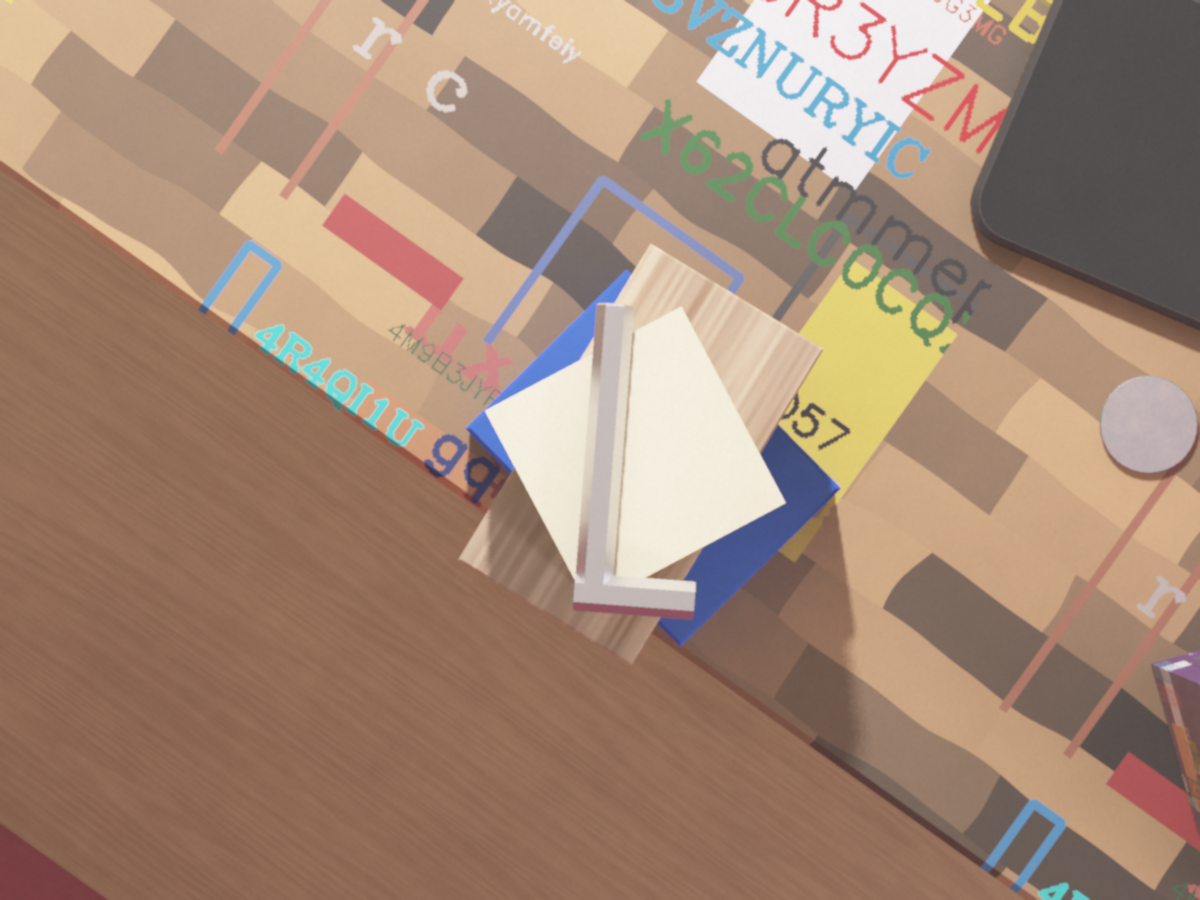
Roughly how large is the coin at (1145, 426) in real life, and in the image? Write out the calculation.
Actual size ≈ 2.5 cm
Endpoints: (1114, 459), (1182, 390)
Size in pixels = √((1182 − 1114)² + (459 − 390)²) = 97 px
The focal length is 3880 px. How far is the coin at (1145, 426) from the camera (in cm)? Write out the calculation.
Distance from the camera = focal length × actual size ÷ size in pixels = 3880 × 2.5 ÷ 97 = 100.0 cm
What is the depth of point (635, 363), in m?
0.858
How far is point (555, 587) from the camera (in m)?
0.907
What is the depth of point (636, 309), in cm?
90.7
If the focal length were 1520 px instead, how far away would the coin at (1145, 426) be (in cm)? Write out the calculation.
Distance from the camera = focal length × actual size ÷ size in pixels = 1520 × 2.5 ÷ 97 = 39.2 cm
